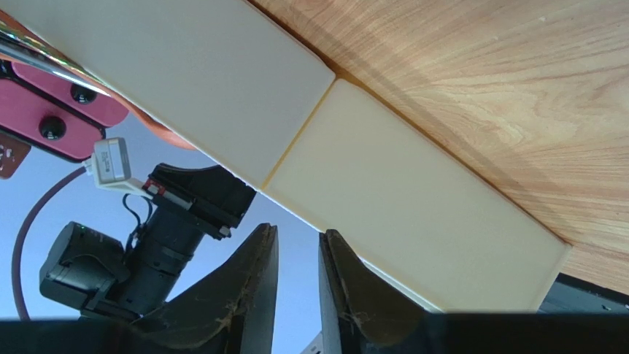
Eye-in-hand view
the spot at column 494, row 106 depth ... 175 mm
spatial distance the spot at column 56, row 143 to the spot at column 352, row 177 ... 487 mm
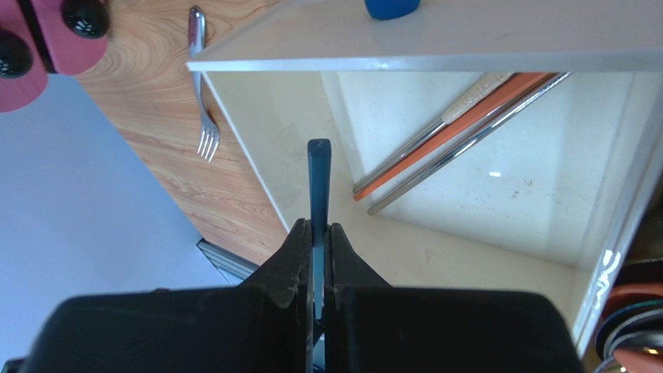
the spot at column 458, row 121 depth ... 176 mm
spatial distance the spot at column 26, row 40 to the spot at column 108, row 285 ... 508 mm
